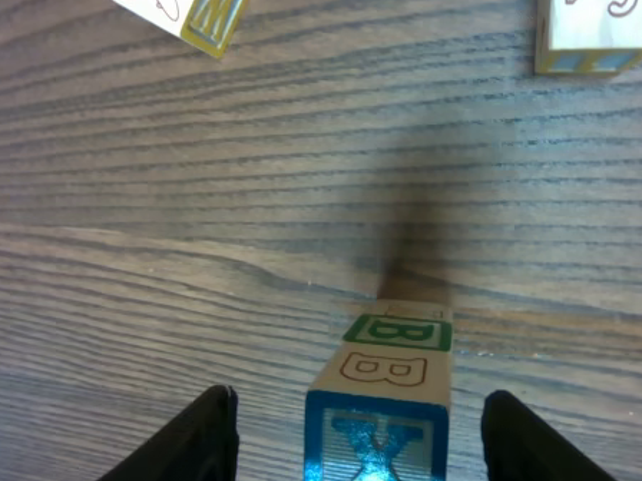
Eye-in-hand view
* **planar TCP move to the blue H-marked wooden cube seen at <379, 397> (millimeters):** right by 1; up by 5
